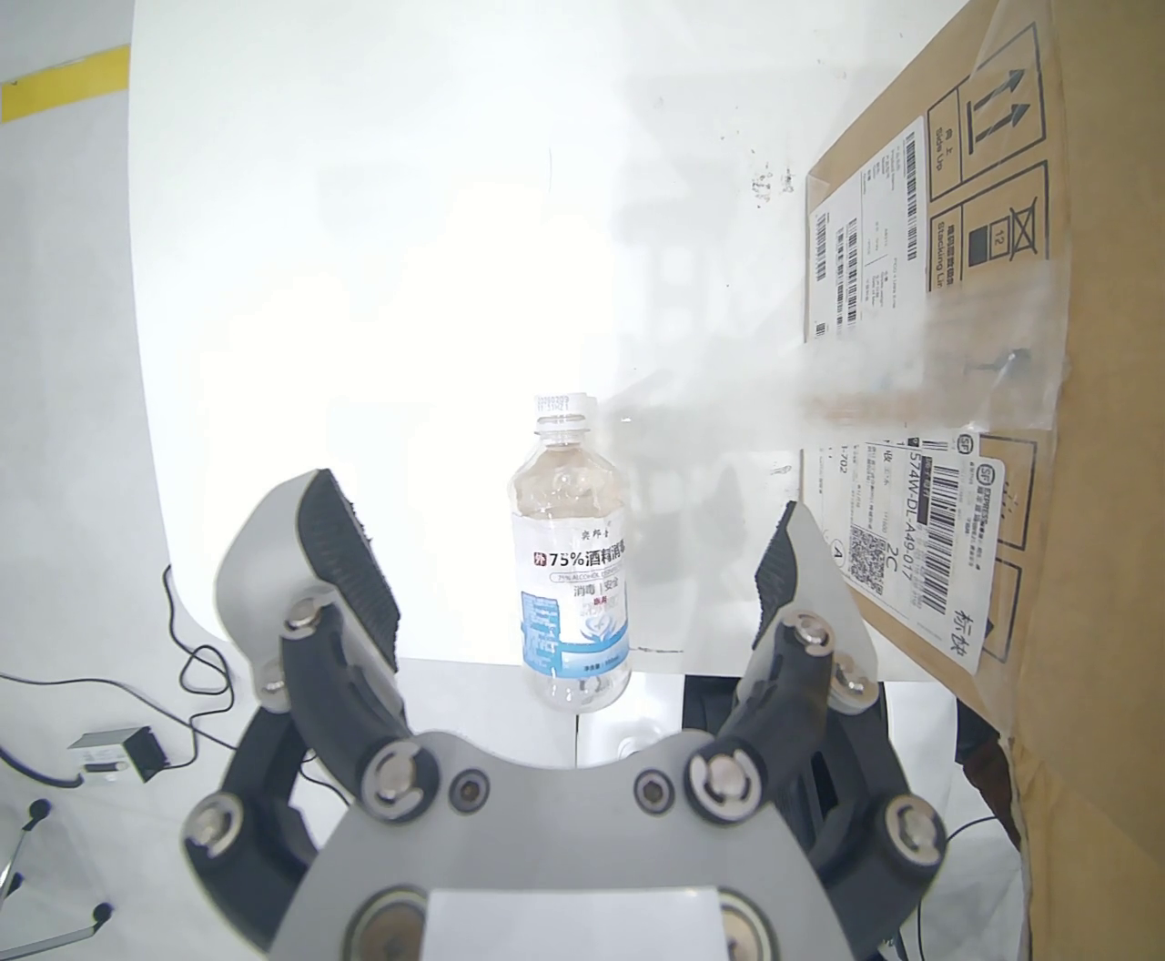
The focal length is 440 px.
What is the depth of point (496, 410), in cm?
27.7
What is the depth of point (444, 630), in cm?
30.8
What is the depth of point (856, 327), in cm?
19.9
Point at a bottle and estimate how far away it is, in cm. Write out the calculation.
Pixel: (564, 495)
Edge pixels: (558, 395), (584, 711)
Size in pixels = sqrt((584 - 558)**2 + (711 - 395)**2) = 317 px
Actual size ~ 17.6 cm
Distance from the camera = focal length * actual size / size in pixels = 440 * 17.6 / 317 = 24.4 cm
